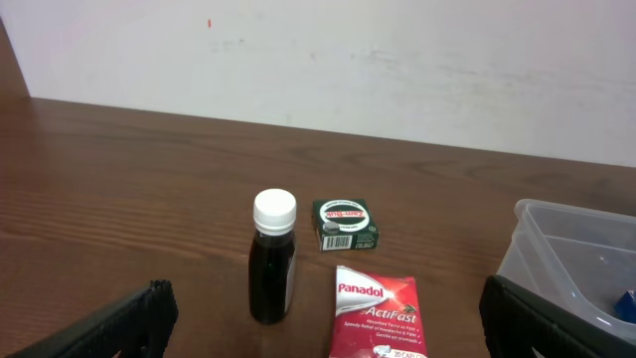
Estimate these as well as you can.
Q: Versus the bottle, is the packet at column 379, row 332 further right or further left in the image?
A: right
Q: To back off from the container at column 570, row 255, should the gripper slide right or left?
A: left
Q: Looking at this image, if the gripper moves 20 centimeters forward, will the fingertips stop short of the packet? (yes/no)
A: no
